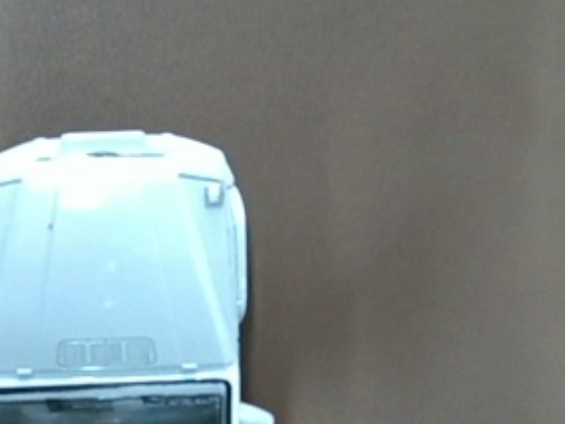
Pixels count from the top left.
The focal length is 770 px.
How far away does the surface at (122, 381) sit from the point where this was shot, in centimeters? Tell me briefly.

In camera coordinates, the surface at (122, 381) has a depth of 13 centimeters.

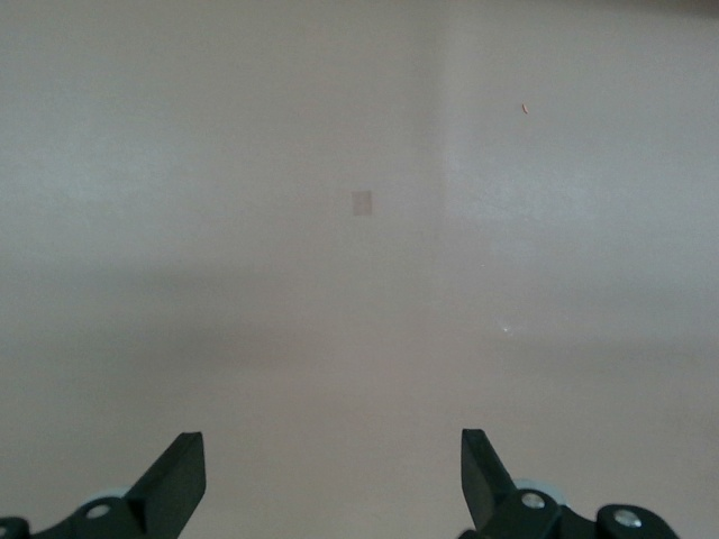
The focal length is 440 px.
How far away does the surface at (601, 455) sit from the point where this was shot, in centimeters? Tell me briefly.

In camera coordinates, the surface at (601, 455) has a depth of 59 centimeters.

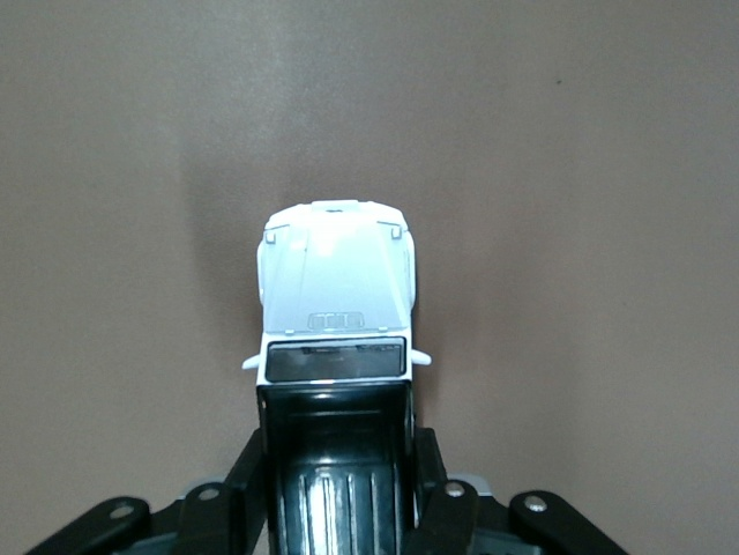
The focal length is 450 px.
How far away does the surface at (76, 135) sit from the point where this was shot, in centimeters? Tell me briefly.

In camera coordinates, the surface at (76, 135) has a depth of 16 centimeters.

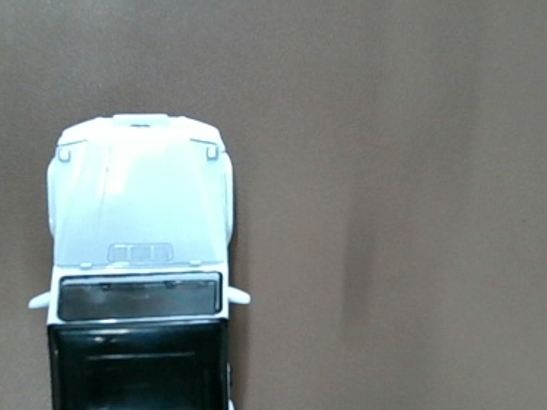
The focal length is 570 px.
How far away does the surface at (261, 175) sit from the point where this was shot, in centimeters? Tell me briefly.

In camera coordinates, the surface at (261, 175) has a depth of 18 centimeters.

